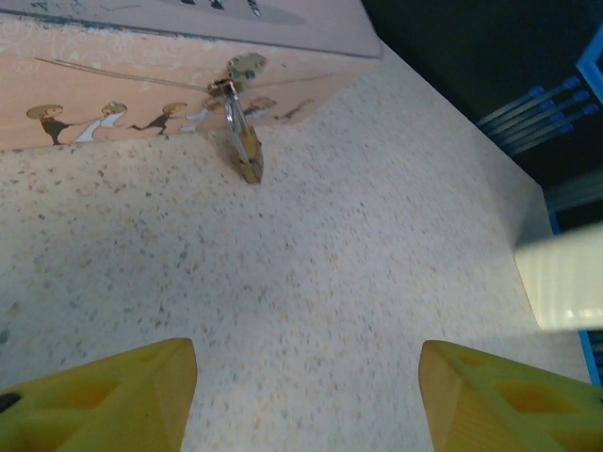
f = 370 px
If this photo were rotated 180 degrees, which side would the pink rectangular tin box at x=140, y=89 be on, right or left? right
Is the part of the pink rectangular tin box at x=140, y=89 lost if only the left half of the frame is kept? no
